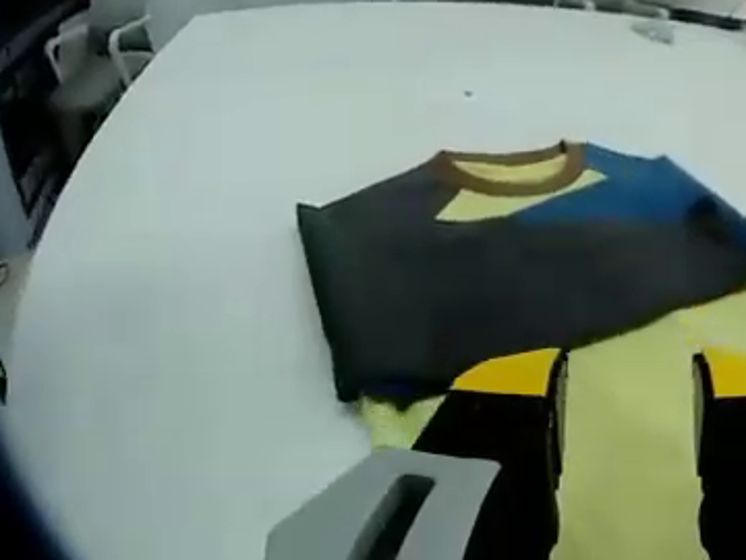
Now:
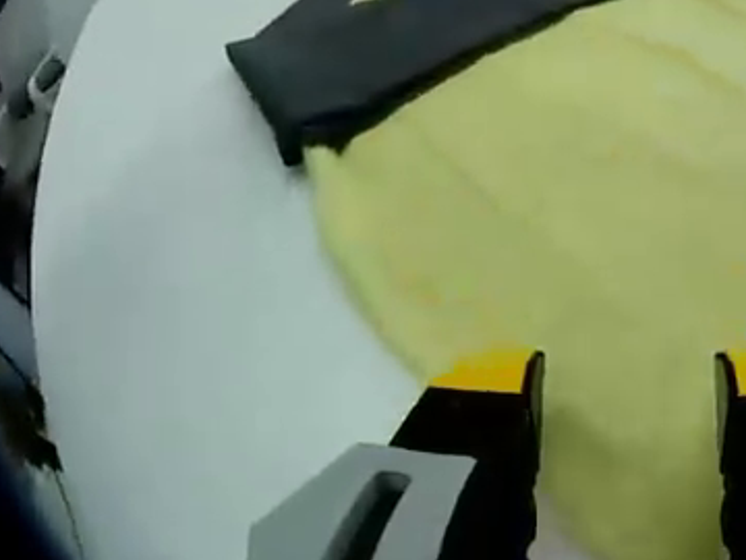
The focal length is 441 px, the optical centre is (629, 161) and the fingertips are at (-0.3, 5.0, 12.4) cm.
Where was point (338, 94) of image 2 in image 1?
[411, 349]
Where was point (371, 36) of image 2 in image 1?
[454, 278]
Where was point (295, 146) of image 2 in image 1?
[353, 388]
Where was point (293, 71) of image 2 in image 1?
[365, 292]
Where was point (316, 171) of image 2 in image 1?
[372, 425]
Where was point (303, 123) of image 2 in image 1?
[370, 381]
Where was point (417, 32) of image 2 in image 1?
[503, 292]
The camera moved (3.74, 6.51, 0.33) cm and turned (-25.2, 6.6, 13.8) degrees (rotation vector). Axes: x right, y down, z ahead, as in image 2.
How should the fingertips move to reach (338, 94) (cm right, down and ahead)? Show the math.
Same point in image 1: (411, 349)
Lens distortion: too large to triangulate
Depth by eye ≈ 17.9 cm
Right of the camera ≈ -14.2 cm
Down from the camera ≈ -3.3 cm
From the fingertips = (right, down, depth) − fingertips = (-14.2, -3.3, 17.9) − (-0.3, 5.0, 12.4) = (-13.9, -8.3, 5.5) cm
Between the fingers? no
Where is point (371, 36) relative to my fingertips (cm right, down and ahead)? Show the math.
Same point in image 1: (454, 278)
Lens distortion: too large to triangulate
Depth by eye ≈ 22.4 cm
Right of the camera ≈ -15.4 cm
Down from the camera ≈ -7.5 cm
From the fingertips = (right, down, depth) − fingertips = (-15.4, -7.5, 22.4) − (-0.3, 5.0, 12.4) = (-15.1, -12.5, 10.0) cm
Between the fingers? no
